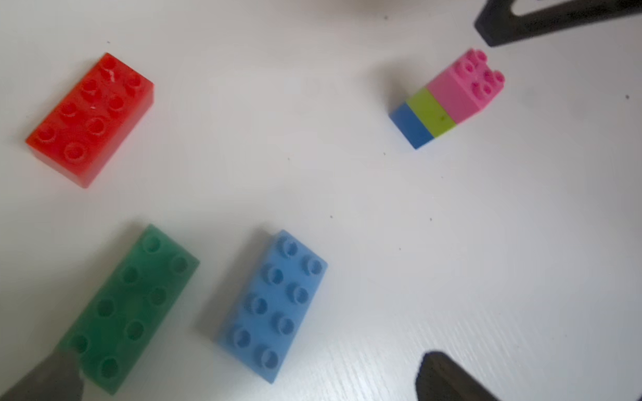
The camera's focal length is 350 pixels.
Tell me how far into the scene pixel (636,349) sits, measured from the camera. 31.8 cm
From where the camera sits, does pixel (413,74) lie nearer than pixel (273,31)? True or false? false
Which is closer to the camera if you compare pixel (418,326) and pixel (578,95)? pixel (418,326)
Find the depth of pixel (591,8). 16.2 cm
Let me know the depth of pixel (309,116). 24.0 cm
